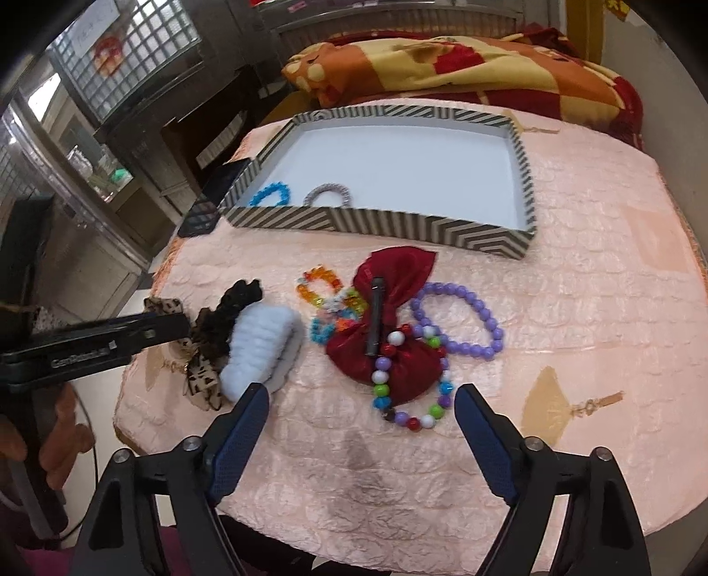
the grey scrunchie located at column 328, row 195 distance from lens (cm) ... 28.3
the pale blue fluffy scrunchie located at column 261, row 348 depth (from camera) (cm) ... 18.4
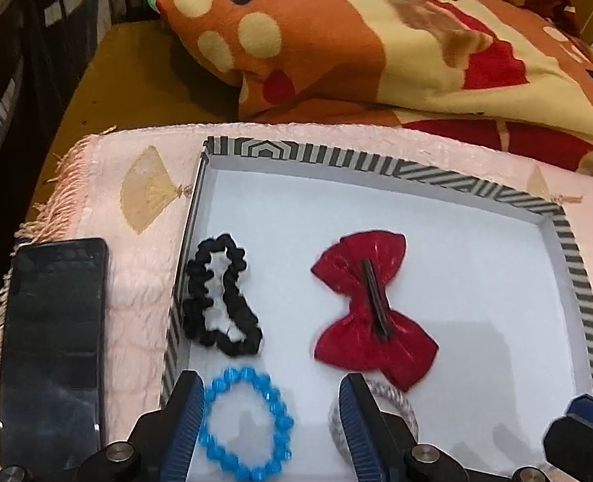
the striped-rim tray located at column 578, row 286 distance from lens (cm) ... 26.4
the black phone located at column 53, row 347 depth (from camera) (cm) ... 18.8
